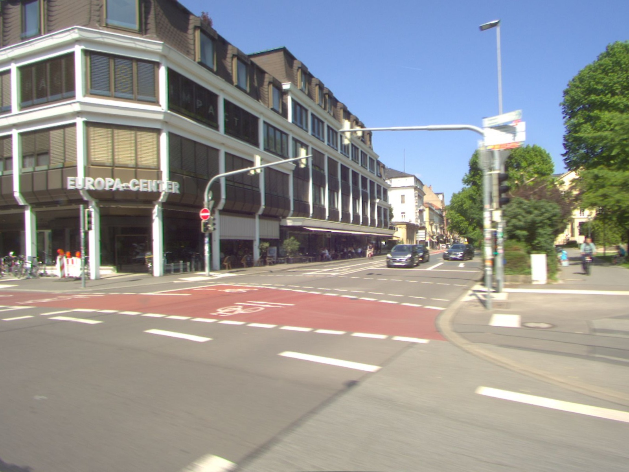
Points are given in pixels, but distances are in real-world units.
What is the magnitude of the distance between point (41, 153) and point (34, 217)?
3.33m

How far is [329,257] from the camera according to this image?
129ft

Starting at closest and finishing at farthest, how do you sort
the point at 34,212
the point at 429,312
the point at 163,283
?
the point at 429,312
the point at 163,283
the point at 34,212

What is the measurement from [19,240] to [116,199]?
14.1 meters

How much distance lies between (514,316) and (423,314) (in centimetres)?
193

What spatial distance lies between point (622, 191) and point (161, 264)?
26.6 meters

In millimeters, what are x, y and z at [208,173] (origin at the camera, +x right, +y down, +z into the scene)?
(-6304, -3586, 23550)

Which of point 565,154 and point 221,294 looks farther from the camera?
point 565,154

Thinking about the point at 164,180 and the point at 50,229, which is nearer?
the point at 164,180

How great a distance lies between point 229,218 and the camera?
2611cm

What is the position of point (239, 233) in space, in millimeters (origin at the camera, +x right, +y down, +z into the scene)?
(-5158, -147, 27083)

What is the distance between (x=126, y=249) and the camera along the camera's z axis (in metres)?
23.3

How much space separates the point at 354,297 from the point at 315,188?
90.2 feet

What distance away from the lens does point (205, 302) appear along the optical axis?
10.5m

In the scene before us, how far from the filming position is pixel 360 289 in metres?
13.3

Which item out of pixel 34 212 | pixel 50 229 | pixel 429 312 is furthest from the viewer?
pixel 50 229

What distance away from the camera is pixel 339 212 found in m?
43.8

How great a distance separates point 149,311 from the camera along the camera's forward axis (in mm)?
9077

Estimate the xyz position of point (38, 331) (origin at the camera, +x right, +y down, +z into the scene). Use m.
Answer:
(-4.84, 1.61, 7.06)

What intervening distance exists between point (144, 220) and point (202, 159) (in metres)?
4.88

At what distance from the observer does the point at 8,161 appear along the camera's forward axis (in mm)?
21743

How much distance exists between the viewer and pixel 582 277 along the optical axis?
54.1 feet
